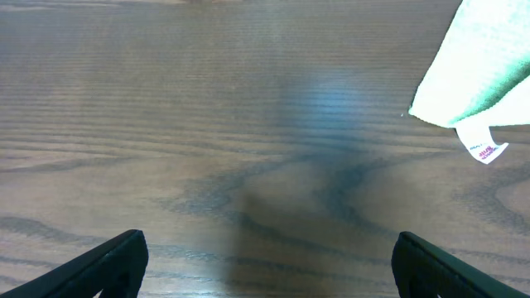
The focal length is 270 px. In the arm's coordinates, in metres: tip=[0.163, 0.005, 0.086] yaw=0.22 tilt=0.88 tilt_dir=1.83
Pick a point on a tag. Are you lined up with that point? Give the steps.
Tag: pixel (482, 147)
Going straight down, the gripper lands at: (271, 257)
Error right in the picture ≈ 0.164 m
Error up in the picture ≈ 0.080 m
Picture right, in the arm's axes = (cos(yaw), sin(yaw)) = (cos(0.22), sin(0.22)) = (0.976, 0.218)
Picture up, in the arm's axes = (-sin(yaw), cos(yaw)) = (-0.218, 0.976)
Move = error right × picture right + error up × picture up = 0.164 × (0.976, 0.218) + 0.080 × (-0.218, 0.976) = (0.143, 0.114) m
Goal = tip + move = (0.163, 0.005) + (0.143, 0.114) = (0.306, 0.119) m
Distance to move = √(0.143² + 0.114²) = 0.183 m
Lined up (within 0.02 m)? 0.183 ≥ 0.02, so no
